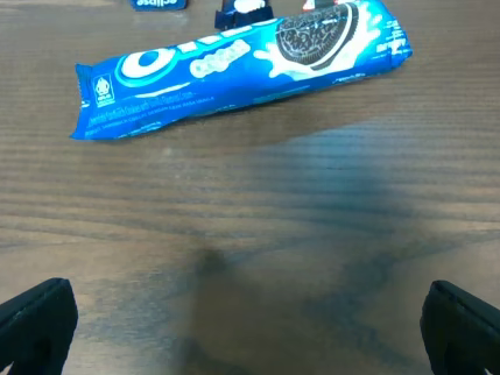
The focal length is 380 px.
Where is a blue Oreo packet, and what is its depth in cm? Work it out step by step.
Position in the image: (267, 61)
Opposite edges: (82, 105), (402, 31)
Apparent size = sqrt((402 - 82)^2 + (105 - 31)^2) = 328 px
Physical size: about 17.0 cm
Depth = focal length * physical size / apparent size = 380 * 17.0 / 328 = 19.7 cm
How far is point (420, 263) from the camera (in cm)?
17.6
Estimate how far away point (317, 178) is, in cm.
20.0
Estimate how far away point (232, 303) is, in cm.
17.4
